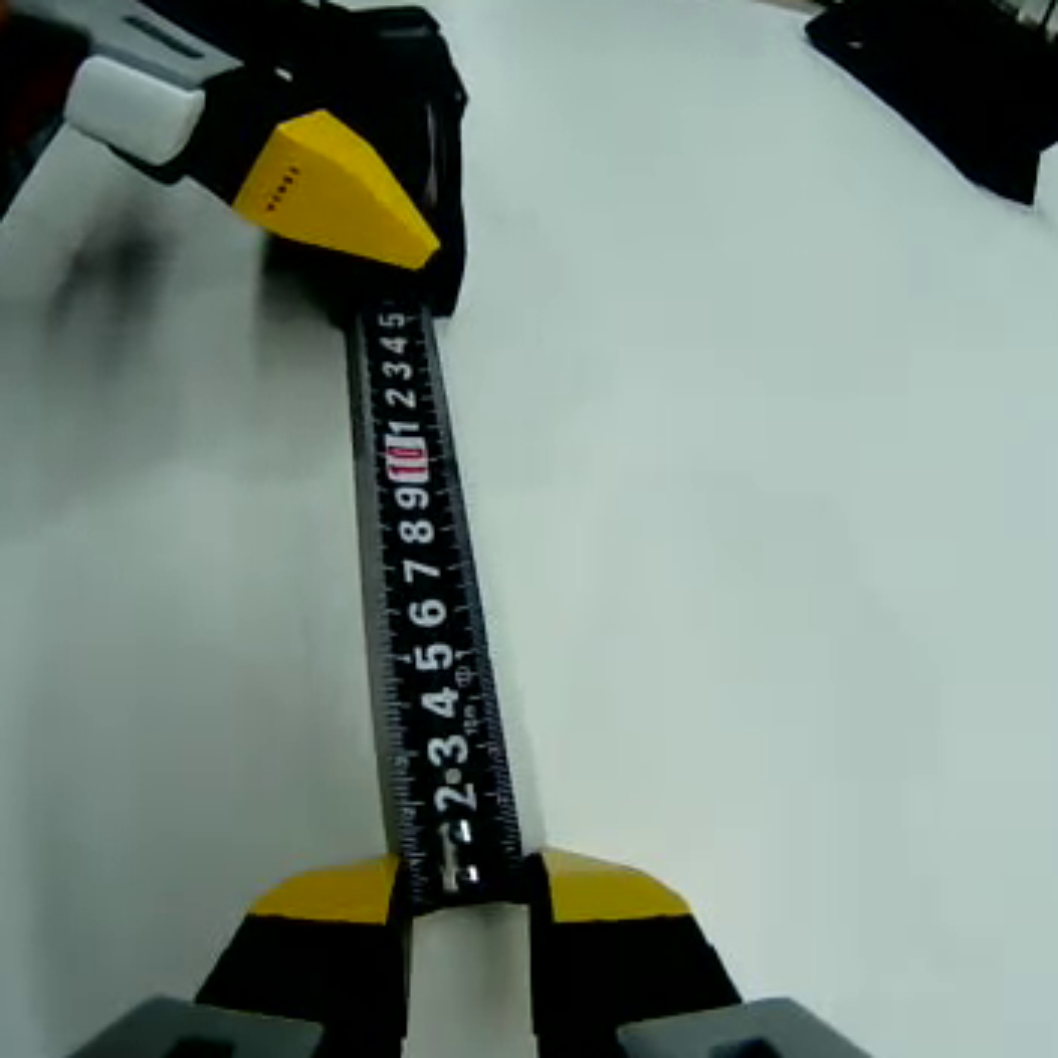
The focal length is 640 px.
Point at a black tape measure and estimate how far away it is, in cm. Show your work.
Pixel: (435, 697)
Endpoints: (368, 614), (478, 596)
Size in the image = √((478 - 368)² + (614 - 596)²) = 111 px
True size ≈ 2.3 cm
Distance = focal length · true size / size in the image = 640 · 2.3 / 111 = 13.3 cm
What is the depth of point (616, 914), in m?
0.080
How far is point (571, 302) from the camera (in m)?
0.189
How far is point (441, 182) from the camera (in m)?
0.143
